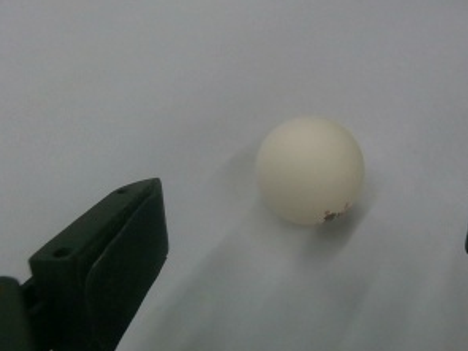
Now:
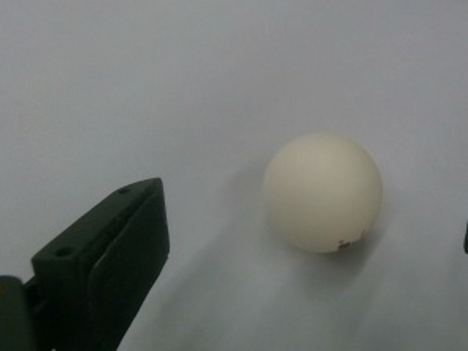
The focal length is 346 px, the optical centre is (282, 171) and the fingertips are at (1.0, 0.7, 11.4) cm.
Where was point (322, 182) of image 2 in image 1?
[309, 161]
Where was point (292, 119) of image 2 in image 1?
[284, 111]
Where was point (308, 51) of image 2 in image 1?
[299, 48]
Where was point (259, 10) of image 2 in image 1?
[252, 10]
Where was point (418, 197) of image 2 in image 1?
[401, 180]
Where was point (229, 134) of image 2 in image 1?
[224, 125]
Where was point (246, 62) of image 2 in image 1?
[240, 59]
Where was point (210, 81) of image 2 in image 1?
[205, 77]
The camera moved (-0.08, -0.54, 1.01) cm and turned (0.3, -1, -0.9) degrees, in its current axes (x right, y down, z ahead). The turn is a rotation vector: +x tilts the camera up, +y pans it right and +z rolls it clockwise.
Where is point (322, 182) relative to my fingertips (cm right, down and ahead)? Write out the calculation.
Same point in image 1: (309, 161)
Lens distortion: small
With the camera's turn undone = (309, 161) rotated by (-0.3, 1, 0.9) degrees = (315, 163)
Shift in y = 163 - 182 = -19 px
Pixels from centre = 163 - 171 = -8 px
Depth = (focal length * move down - pixels from centre * move ahead) / shift = (346 * (-0.54) - (-8) * 1.01) / (-19) = (-186.84 - (-8.08)) / (-19) = -178.76 / (-19) = 9.4 cm
Right of the camera = (x - centre x) * depth / focal length = (322 - 282) * 9.4 / 346 = 1.1 cm
Down from the camera = (y - centre y) * depth / focal length = (182 - 171) * 9.4 / 346 = 0.3 cm
Offset = (right, down, depth) - fingertips = (1.1, 0.3, 9.4) - (1.0, 0.7, 11.4) = (0.1, -0.4, -2.0) cm
Is that point where the fingertips would close? maybe
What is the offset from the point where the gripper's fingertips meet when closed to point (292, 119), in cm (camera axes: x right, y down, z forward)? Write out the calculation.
Same point in image 1: (284, 111)
Lens distortion: small
With the camera's turn undone = (284, 111) rotated by (-0.3, 1, 0.9) degrees = (291, 113)
Shift in y = 113 - 119 = -6 px, too small to triangulate
Depth by eye ~ 16.7 cm
Right of the camera = (x - centre x) * depth / focal length = (292 - 282) * 16.7 / 346 = 0.5 cm
Down from the camera = (y - centre y) * depth / focal length = (119 - 171) * 16.7 / 346 = -2.5 cm
Offset = (right, down, depth) - fingertips = (0.5, -2.5, 16.7) - (1.0, 0.7, 11.4) = (-0.5, -3.2, 5.3) cm
Is that point where the fingertips would close? no
